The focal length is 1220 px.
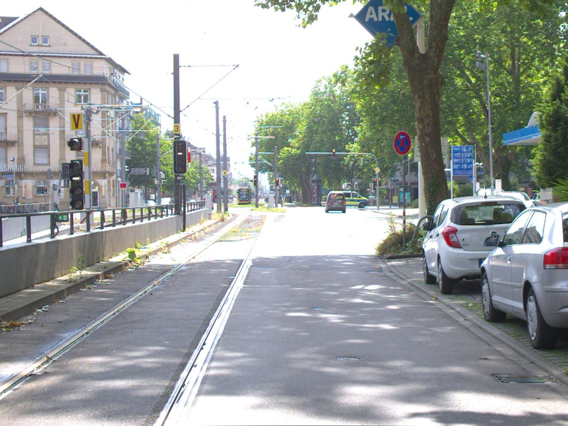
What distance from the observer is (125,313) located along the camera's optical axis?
637 inches

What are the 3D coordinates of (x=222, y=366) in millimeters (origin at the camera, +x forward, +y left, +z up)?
(10756, 544, -1343)

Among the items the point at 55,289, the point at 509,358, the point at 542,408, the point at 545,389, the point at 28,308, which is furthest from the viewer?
the point at 55,289

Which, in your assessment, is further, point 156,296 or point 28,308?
point 156,296

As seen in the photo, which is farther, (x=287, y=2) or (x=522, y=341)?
(x=287, y=2)

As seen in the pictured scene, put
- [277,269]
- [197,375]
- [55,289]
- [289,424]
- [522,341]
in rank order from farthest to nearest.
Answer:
[277,269]
[55,289]
[522,341]
[197,375]
[289,424]

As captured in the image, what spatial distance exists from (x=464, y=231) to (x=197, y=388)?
31.1 ft

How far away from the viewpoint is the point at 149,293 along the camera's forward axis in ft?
63.6

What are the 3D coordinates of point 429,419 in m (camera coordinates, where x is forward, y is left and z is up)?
(8.35, -1.00, -1.41)

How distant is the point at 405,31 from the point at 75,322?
920 inches

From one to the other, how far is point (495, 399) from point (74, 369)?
3850 mm

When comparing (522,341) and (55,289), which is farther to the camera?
(55,289)

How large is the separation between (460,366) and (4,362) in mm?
4178

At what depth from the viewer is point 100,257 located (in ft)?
80.1

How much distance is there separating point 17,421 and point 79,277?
12702 millimetres

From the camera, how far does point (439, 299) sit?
17.9 metres

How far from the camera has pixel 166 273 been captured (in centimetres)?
2406

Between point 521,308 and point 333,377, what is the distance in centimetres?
354

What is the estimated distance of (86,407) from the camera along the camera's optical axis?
8.71 meters

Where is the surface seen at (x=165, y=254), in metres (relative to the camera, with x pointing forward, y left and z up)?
(30.93, 3.01, -1.04)

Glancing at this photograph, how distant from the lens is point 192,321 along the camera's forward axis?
14760 mm

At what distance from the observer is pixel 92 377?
10.2m

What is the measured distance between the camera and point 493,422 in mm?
8226
